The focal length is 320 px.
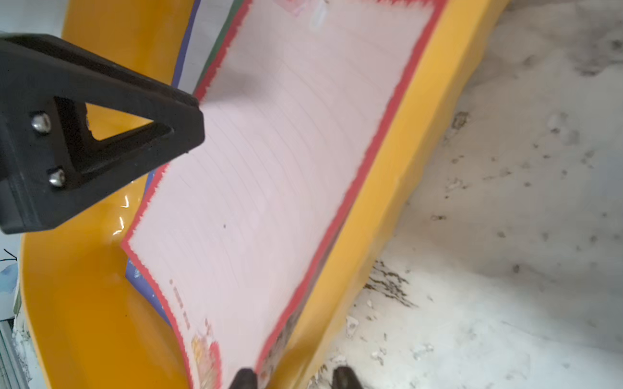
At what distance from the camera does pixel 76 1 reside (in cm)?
18.4

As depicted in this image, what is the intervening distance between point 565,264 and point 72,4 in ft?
0.888

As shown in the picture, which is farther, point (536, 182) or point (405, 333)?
point (405, 333)

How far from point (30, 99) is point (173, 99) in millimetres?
46

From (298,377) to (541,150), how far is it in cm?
11.2

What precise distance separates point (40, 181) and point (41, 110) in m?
0.023

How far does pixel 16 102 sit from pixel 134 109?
3.4 centimetres

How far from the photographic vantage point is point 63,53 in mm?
112

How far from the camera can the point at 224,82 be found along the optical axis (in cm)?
18.1

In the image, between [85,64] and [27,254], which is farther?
[27,254]

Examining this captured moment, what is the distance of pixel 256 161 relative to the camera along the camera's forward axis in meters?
0.163

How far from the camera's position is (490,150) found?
0.436ft

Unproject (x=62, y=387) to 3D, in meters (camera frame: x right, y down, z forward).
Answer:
(-0.158, 0.115, 0.188)

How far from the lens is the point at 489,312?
5.08 inches

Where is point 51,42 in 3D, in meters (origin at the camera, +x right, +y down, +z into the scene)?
(-0.095, -0.051, 0.111)

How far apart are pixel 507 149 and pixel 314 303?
0.313 ft

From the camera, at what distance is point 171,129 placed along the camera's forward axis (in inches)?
5.20

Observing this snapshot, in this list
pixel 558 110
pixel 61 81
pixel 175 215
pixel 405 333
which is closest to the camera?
pixel 61 81

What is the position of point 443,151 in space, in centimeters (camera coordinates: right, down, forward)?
(5.5, -1.7, 14.2)

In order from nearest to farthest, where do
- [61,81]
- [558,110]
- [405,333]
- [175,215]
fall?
[61,81] → [558,110] → [405,333] → [175,215]

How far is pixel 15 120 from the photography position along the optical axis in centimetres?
9.5

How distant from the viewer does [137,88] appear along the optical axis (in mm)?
117

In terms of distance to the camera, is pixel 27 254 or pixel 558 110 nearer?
pixel 558 110
